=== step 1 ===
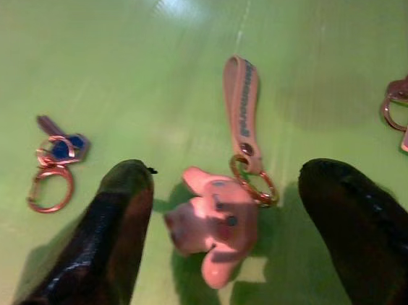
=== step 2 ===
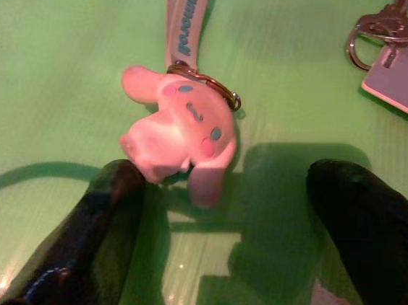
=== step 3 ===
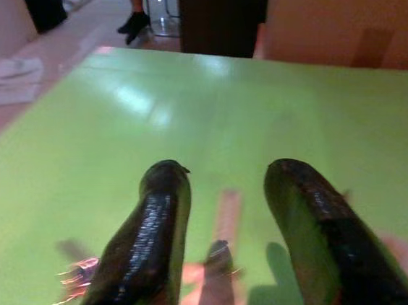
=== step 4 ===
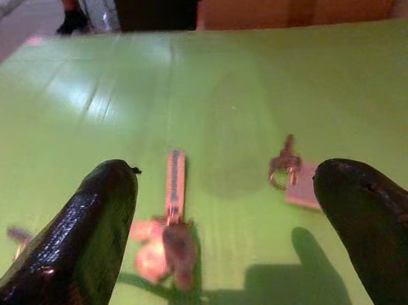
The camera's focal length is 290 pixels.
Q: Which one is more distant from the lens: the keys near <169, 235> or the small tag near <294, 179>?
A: small tag
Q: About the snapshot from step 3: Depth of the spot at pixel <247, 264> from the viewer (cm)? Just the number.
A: 19.3
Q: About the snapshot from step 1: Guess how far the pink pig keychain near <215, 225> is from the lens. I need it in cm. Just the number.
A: 11.5
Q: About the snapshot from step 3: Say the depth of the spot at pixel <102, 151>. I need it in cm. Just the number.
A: 28.5
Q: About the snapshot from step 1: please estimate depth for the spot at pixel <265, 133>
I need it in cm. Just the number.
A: 14.9
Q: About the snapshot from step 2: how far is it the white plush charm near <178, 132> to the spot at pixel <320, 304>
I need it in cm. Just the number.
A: 7.1
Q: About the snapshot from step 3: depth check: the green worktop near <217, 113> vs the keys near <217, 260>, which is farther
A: green worktop
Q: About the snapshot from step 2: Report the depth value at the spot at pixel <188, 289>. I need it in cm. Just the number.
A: 9.3
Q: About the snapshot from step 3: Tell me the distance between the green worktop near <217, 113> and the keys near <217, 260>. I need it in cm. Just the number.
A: 17.3
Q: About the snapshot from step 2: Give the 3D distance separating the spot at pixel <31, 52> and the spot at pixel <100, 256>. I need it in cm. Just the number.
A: 10.7
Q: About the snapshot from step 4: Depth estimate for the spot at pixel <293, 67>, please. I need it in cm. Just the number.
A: 38.0
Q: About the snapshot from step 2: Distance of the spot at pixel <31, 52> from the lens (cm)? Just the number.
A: 12.9
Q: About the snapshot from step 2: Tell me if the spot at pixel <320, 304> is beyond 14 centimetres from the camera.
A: Nope
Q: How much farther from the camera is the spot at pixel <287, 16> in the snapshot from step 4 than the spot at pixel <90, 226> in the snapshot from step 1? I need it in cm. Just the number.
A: 42.4
